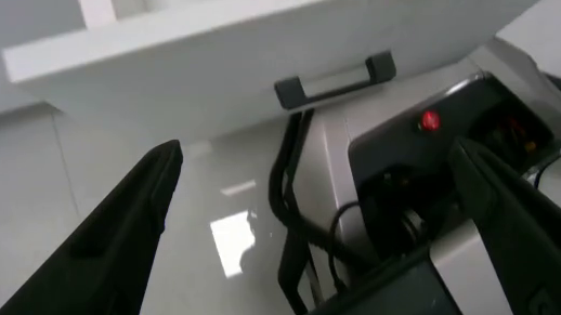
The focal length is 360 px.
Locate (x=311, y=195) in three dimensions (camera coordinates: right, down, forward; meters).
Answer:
(0.044, 0.055, 0.506)

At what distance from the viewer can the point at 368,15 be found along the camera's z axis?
8.46 inches

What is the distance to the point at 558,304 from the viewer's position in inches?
2.85

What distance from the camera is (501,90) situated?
52.5 centimetres

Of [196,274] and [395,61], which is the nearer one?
[395,61]

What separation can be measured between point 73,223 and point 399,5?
0.677 metres

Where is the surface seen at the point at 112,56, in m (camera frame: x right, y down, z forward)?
(-0.079, -0.047, 0.173)

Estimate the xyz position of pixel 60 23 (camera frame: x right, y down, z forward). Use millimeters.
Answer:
(-252, -153, 425)

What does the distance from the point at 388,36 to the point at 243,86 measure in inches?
4.37

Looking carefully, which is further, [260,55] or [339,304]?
[339,304]

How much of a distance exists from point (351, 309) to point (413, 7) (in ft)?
0.680

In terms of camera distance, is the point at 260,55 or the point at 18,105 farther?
the point at 18,105

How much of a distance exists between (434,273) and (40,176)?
696 millimetres

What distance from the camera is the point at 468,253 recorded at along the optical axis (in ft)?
0.839

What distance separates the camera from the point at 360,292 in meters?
0.257

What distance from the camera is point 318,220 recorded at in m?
0.495

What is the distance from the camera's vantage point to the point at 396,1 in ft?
0.683

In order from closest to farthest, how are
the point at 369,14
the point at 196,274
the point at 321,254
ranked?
the point at 369,14, the point at 321,254, the point at 196,274

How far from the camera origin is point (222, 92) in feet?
0.873

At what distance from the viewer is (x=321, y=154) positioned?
0.499 metres

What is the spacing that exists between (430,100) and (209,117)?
1.135ft

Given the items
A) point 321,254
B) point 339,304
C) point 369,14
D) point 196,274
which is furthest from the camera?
point 196,274
